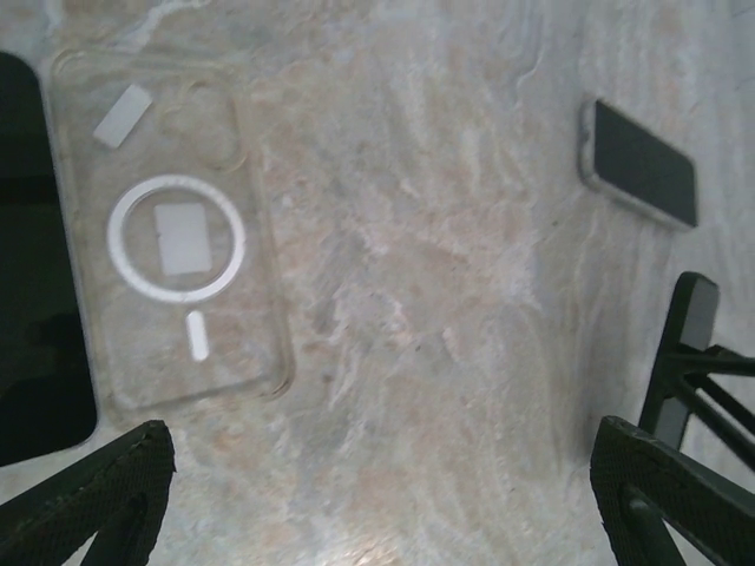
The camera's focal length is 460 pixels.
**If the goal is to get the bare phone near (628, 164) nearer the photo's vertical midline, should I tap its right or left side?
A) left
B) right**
B)

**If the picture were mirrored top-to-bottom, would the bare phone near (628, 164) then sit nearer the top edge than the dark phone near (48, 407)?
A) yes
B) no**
B)

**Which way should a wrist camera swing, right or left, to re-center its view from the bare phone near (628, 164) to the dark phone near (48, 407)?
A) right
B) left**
B)

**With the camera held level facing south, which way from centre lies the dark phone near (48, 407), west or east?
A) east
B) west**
A)

